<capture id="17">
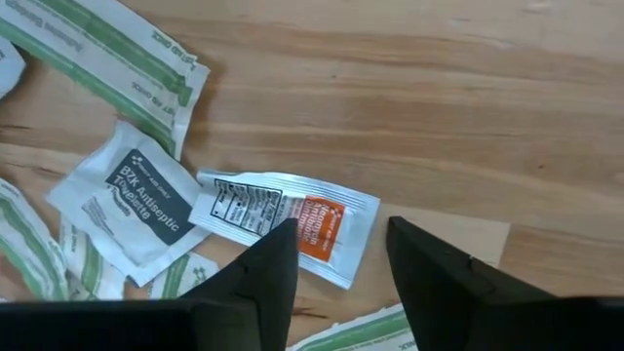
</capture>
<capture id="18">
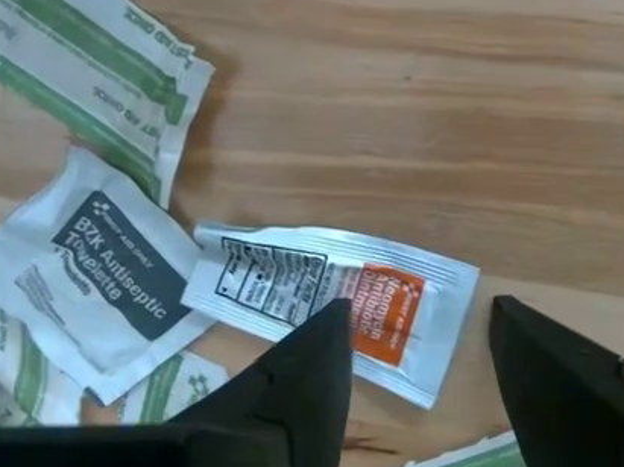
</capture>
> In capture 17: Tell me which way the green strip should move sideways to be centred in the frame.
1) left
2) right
2) right
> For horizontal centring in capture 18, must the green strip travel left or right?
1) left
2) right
2) right
